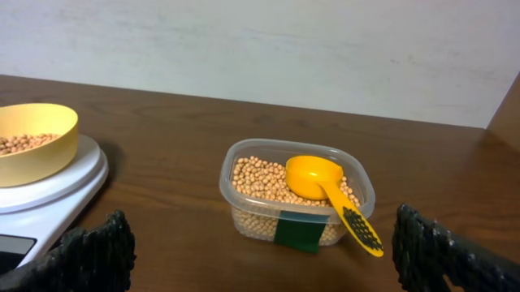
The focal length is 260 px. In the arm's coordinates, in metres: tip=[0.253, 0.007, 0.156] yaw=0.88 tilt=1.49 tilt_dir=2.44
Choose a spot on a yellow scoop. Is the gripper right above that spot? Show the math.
Yellow scoop: pixel (314, 174)
Going straight down, the gripper lands: below the picture
Error right in the picture ≈ 0.075 m
Error up in the picture ≈ 0.190 m
Picture right, in the arm's axes = (cos(yaw), sin(yaw)) = (cos(0.88), sin(0.88)) = (0.637, 0.771)
Picture up, in the arm's axes = (-sin(yaw), cos(yaw)) = (-0.771, 0.637)
Move = error right × picture right + error up × picture up = 0.075 × (0.637, 0.771) + 0.190 × (-0.771, 0.637) = (-0.099, 0.179) m
New position = tip + move = (0.253, 0.007) + (-0.099, 0.179) = (0.154, 0.186) m
Distance to move = √((-0.099)² + 0.179²) = 0.205 m
Lined up (within 0.02 m)? 0.205 ≥ 0.02, so no
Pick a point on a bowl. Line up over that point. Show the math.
Bowl: pixel (31, 118)
Going straight down, the gripper lands: below the picture
Error right in the picture ≈ -0.275 m
Error up in the picture ≈ 0.227 m
Picture right, in the arm's axes = (cos(yaw), sin(yaw)) = (cos(0.88), sin(0.88)) = (0.637, 0.771)
Picture up, in the arm's axes = (-sin(yaw), cos(yaw)) = (-0.771, 0.637)
Move = error right × picture right + error up × picture up = -0.275 × (0.637, 0.771) + 0.227 × (-0.771, 0.637) = (-0.350, -0.067) m
New position = tip + move = (0.253, 0.007) + (-0.350, -0.067) = (-0.097, -0.060) m
Distance to move = √((-0.350)² + (-0.067)²) = 0.356 m
Lined up before moving (within 0.02 m)? 0.356 ≥ 0.02, so no
